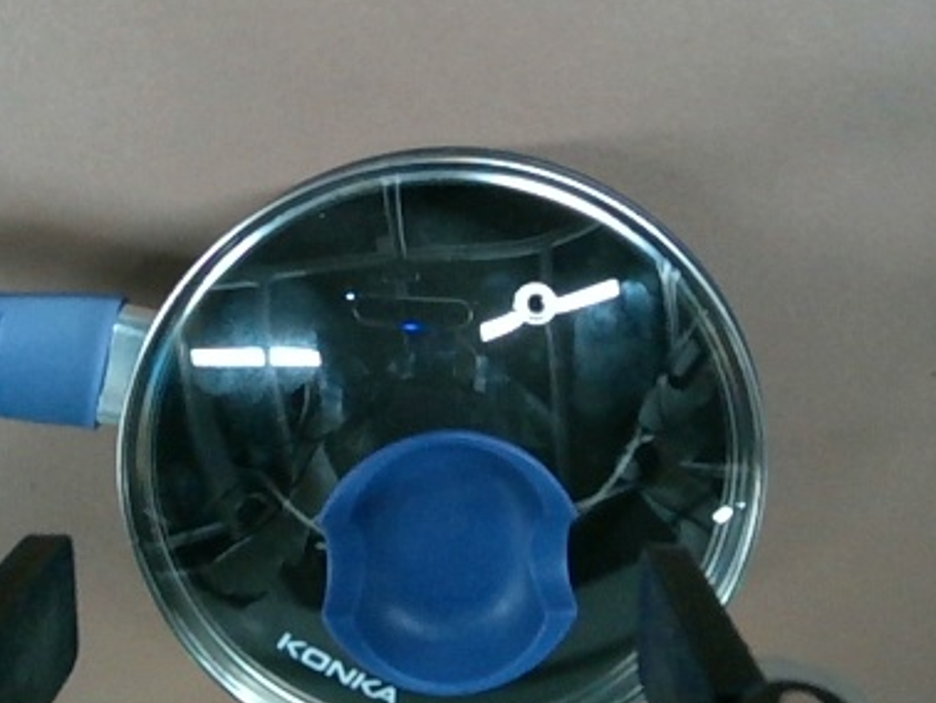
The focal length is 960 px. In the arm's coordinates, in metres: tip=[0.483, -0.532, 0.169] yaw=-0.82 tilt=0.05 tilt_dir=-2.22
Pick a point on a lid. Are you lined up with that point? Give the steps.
Lid: pixel (424, 293)
Going straight down, the gripper lands at: (369, 498)
Error right in the image ≈ 0.013 m
Error up in the image ≈ 0.033 m
Image right, in the arm's axes = (cos(yaw), sin(yaw)) = (cos(-0.82), sin(-0.82)) = (0.682, -0.731)
Image up, in the arm's axes = (-sin(yaw), cos(yaw)) = (0.731, 0.682)
Move = error right * image right + error up * image up = 0.013 * (0.682, -0.731) + 0.033 * (0.731, 0.682) = (0.033, 0.013) m
Target = tip + move = (0.483, -0.532) + (0.033, 0.013) = (0.516, -0.519) m
Distance to move = sqrt(0.033^2 + 0.013^2) = 0.035 m
Lined up (within 0.02 m)? 0.035 >= 0.02, so no
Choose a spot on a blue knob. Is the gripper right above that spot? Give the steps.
Blue knob: pixel (446, 528)
Going straight down, the gripper lands at: (369, 498)
Error right in the image ≈ 0.017 m
Error up in the image ≈ -0.009 m
Image right, in the arm's axes = (cos(yaw), sin(yaw)) = (cos(-0.82), sin(-0.82)) = (0.682, -0.731)
Image up, in the arm's axes = (-sin(yaw), cos(yaw)) = (0.731, 0.682)
Move = error right * image right + error up * image up = 0.017 * (0.682, -0.731) + (-0.009) * (0.731, 0.682) = (0.005, -0.019) m
Target = tip + move = (0.483, -0.532) + (0.005, -0.019) = (0.488, -0.551) m
Distance to move = sqrt(0.005^2 + (-0.019)^2) = 0.01965 m
Lined up (within 0.02 m)? 0.01965 < 0.02, so yes
